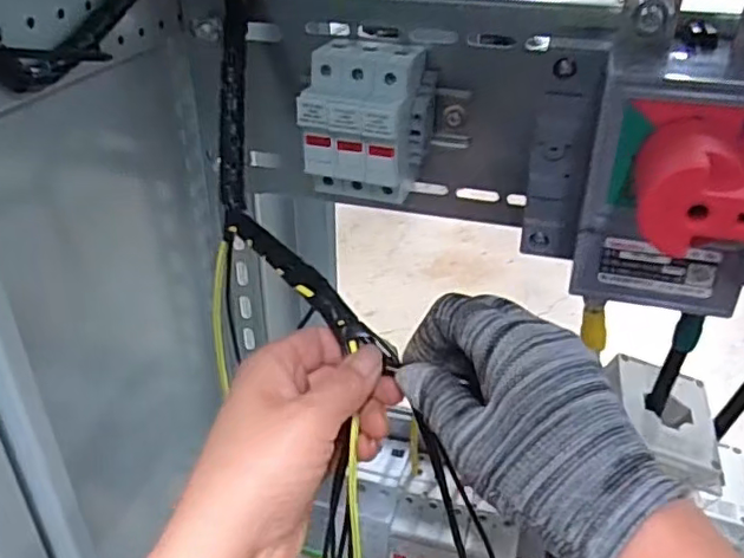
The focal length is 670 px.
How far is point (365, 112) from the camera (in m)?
0.336
